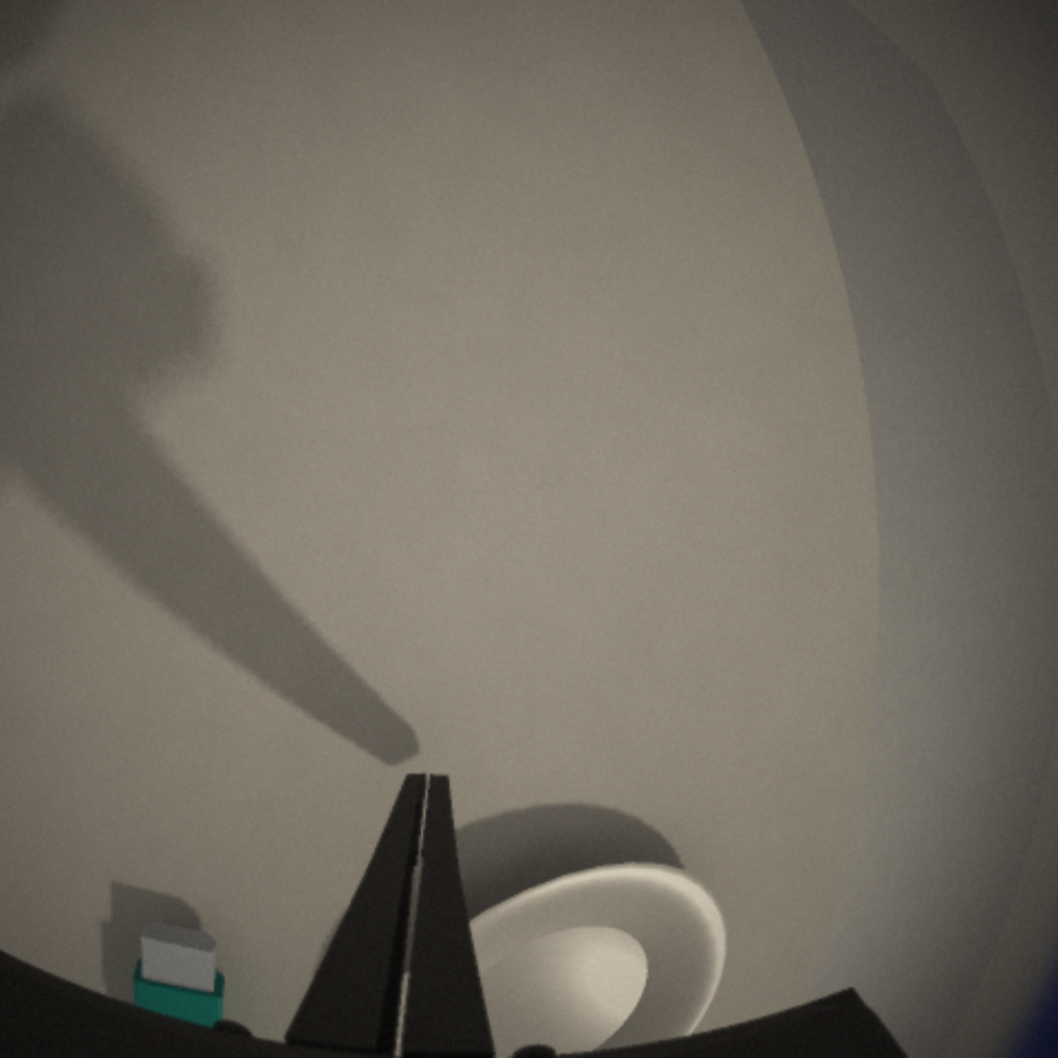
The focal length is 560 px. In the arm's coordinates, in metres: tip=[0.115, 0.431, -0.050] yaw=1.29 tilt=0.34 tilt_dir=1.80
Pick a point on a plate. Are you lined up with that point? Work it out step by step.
Plate: at (600, 959)
Spot straight below the gripper: (423, 773)
Error right in the image ~ 0.061 m
Error up in the image ~ -0.083 m
Image right, in the arm's axes = (cos(yaw), sin(yaw)) = (cos(1.29), sin(1.29)) = (0.277, 0.961)
Image up, in the arm's axes = (-sin(yaw), cos(yaw)) = (-0.961, 0.277)
Move = error right * image right + error up * image up = 0.061 * (0.277, 0.961) + (-0.083) * (-0.961, 0.277) = (0.097, 0.036) m
Target = tip + move = (0.115, 0.431) + (0.097, 0.036) = (0.212, 0.467) m
Distance to move = sqrt(0.097**2 + 0.036**2) = 0.103 m
Lined up (within 0.02 m)? 0.103 >= 0.02, so no
